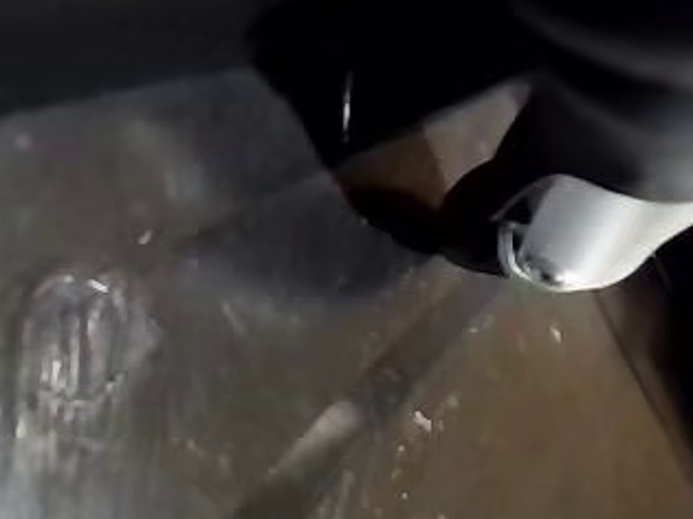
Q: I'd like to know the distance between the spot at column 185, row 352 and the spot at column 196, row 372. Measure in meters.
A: 0.003 meters
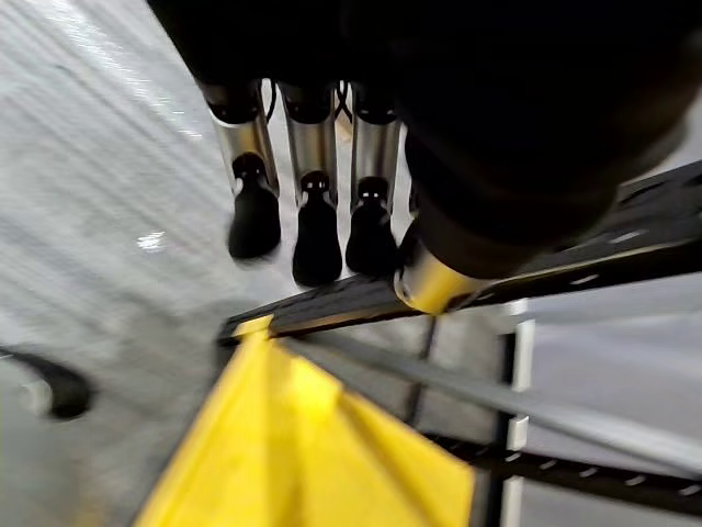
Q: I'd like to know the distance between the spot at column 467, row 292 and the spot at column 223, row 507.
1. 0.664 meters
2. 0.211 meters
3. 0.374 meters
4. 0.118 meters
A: 3
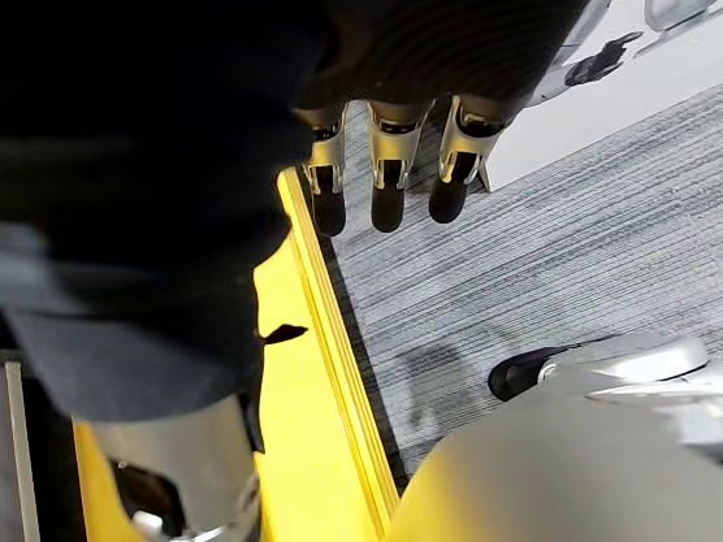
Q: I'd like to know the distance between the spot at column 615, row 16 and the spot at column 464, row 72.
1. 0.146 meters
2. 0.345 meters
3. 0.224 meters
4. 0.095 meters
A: 2
